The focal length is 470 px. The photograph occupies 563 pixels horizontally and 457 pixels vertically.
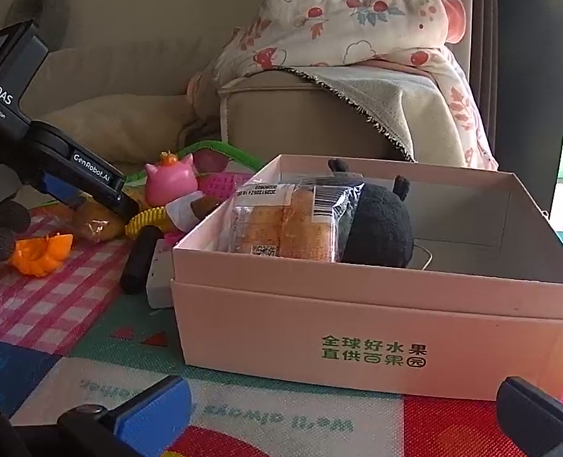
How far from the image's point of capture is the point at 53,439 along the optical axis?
0.264 feet

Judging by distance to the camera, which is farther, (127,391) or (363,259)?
(363,259)

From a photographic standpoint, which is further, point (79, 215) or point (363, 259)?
point (79, 215)

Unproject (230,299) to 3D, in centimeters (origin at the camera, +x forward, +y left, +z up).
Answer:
(21.4, 2.4, -3.2)

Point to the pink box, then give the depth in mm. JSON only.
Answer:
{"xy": [380, 323], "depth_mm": 199}

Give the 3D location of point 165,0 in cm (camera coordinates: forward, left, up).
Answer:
(126.9, 36.5, 68.7)

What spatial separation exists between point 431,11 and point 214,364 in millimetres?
489

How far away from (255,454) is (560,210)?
233.0 centimetres

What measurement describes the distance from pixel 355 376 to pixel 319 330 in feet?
0.098

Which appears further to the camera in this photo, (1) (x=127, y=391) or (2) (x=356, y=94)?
(2) (x=356, y=94)

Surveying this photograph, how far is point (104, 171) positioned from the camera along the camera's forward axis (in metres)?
0.322

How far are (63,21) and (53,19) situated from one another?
0.035 m

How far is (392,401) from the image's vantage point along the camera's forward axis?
0.209 meters

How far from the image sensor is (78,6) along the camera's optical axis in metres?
1.308

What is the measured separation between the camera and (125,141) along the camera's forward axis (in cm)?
73.9

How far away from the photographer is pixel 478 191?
1.157 feet

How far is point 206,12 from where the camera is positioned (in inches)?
49.80

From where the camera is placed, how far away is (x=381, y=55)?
0.555 meters
